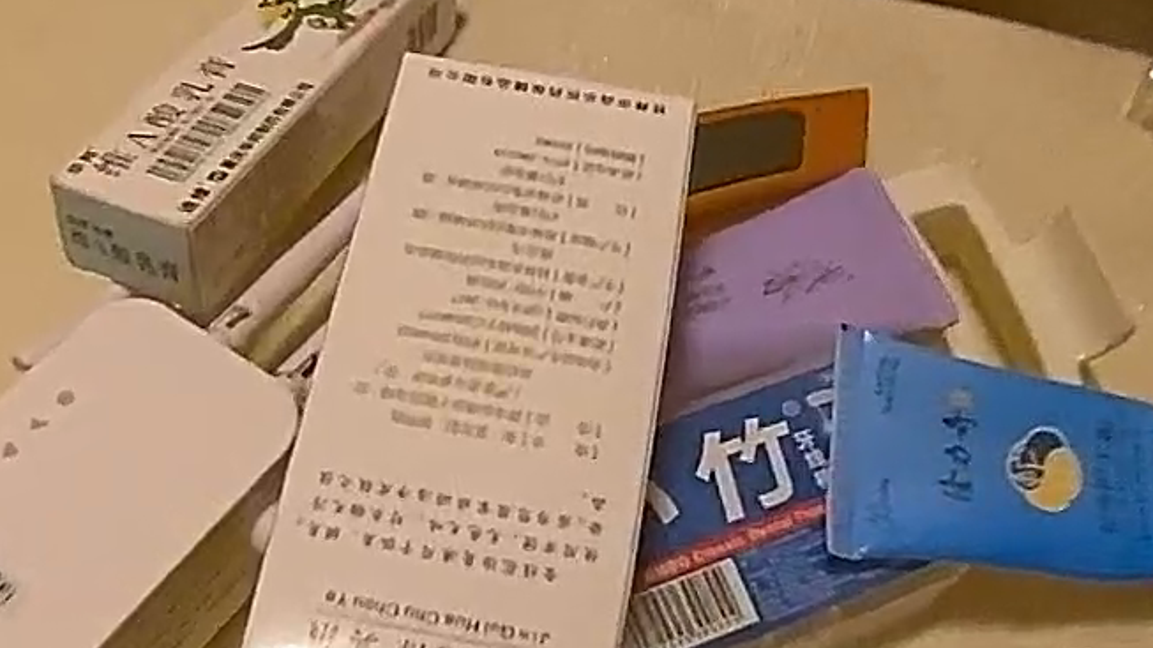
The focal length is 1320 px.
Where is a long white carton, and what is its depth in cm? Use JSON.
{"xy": [431, 638], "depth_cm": 20.4}
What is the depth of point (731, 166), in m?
0.314
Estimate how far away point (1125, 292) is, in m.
0.310
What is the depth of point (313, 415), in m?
0.220
